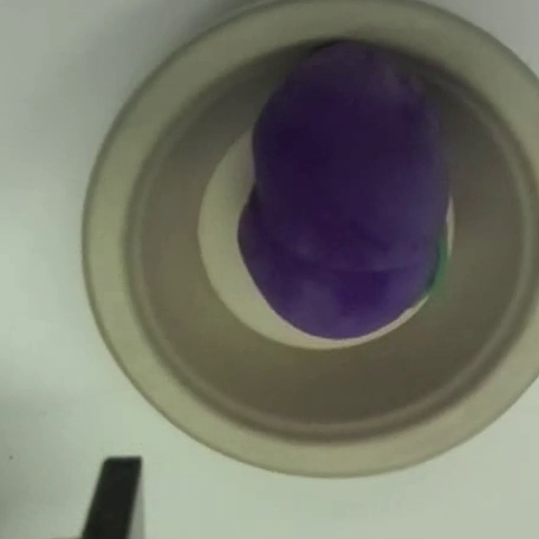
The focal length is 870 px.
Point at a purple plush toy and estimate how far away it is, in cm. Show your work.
Position in the image: (343, 219)
Opposite edges: (326, 337), (369, 46)
Apparent size = sqrt((369 - 326)**2 + (337 - 46)**2) = 294 px
True size ~ 8.4 cm
Depth = focal length * true size / apparent size = 870 * 8.4 / 294 = 24.9 cm
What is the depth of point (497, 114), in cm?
26.0
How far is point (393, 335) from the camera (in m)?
0.309
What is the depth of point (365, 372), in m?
0.307
